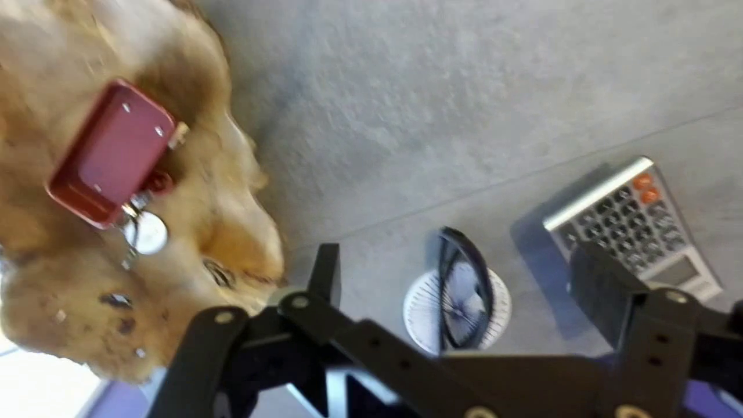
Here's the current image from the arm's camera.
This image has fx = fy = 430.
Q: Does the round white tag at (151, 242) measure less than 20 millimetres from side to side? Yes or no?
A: no
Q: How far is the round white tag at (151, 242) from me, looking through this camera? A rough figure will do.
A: 14 inches
